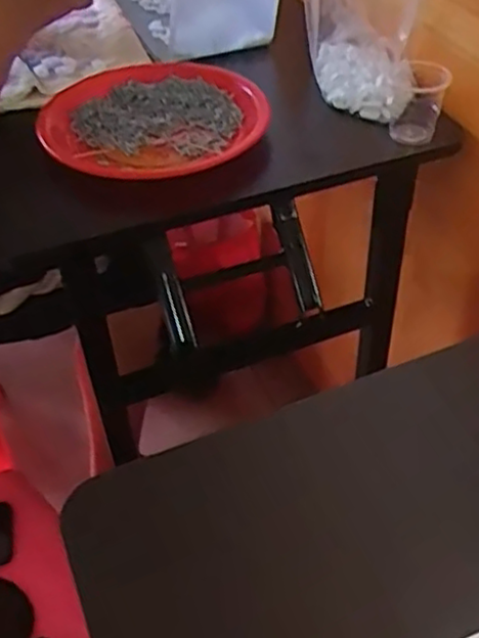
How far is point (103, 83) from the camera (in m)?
0.747
